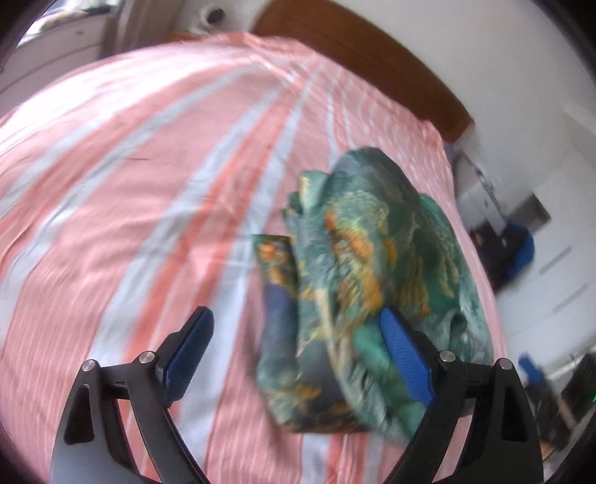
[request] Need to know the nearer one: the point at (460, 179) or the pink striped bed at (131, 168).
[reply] pink striped bed at (131, 168)
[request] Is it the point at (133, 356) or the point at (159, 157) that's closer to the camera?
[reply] point at (133, 356)
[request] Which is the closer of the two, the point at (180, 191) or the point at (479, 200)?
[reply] point at (180, 191)
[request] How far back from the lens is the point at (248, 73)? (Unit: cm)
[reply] 51.9
